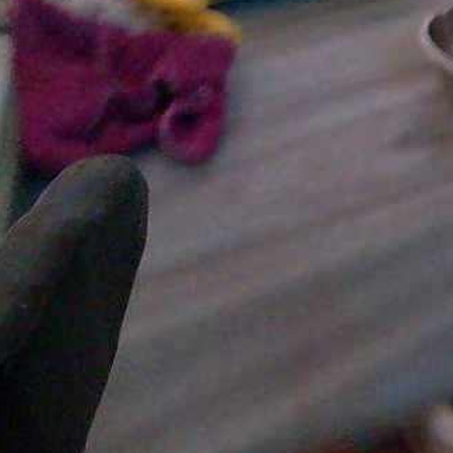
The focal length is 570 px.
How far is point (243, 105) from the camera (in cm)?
29.9
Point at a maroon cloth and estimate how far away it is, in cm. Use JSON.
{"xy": [101, 90], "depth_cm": 25.9}
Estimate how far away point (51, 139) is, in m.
0.239
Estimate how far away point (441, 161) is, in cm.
25.0
